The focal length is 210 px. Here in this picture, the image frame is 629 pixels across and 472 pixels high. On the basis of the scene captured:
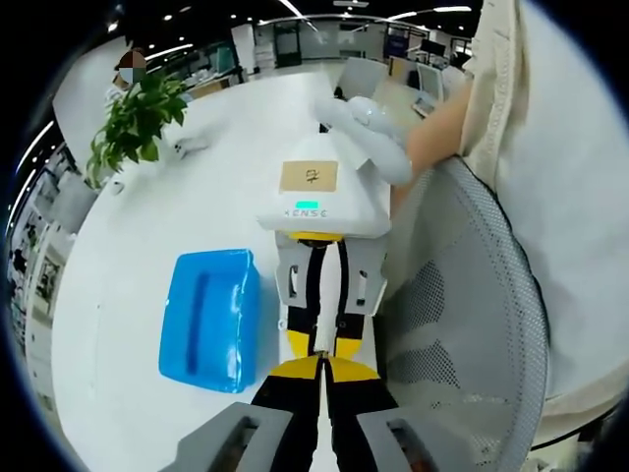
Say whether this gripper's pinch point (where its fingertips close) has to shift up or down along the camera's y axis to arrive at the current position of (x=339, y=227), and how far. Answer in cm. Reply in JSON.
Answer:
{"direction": "up", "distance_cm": 7.0}

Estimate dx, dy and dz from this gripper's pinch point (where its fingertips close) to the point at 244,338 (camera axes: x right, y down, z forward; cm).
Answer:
(-9.3, 3.1, 8.5)

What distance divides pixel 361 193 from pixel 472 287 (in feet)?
0.595

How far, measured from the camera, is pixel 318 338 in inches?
9.33

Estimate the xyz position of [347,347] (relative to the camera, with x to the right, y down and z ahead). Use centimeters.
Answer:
(1.7, 7.5, 15.7)

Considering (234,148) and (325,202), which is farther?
(234,148)

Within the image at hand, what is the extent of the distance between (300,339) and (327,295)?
0.106m

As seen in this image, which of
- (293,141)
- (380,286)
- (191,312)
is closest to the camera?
(380,286)

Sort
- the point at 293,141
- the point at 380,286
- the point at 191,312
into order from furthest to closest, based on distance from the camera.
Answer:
1. the point at 293,141
2. the point at 191,312
3. the point at 380,286

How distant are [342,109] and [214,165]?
1.628ft

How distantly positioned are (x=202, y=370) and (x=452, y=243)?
0.348m

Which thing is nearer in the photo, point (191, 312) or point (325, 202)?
point (325, 202)

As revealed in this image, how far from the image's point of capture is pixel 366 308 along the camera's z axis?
0.498 ft

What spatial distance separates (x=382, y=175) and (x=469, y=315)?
19.0 cm

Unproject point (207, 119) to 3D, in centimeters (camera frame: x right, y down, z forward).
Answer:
(-51.9, -59.7, 65.2)

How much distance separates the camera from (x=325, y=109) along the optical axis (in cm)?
7.5

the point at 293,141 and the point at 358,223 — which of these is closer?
the point at 358,223

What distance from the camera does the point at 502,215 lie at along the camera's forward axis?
14.2cm

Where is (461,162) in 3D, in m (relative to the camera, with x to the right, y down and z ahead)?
(0.150, -0.104, 0.179)

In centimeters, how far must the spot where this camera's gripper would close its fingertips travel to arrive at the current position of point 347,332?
4.2

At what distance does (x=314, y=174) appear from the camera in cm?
8.2

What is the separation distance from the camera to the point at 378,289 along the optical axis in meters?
0.149

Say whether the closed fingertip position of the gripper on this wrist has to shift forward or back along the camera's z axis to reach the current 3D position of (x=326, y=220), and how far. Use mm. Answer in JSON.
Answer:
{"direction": "back", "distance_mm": 34}

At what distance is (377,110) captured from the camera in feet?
0.222

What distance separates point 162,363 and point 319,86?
3.837ft

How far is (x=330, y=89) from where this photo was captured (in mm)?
733

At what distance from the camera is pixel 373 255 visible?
146 mm
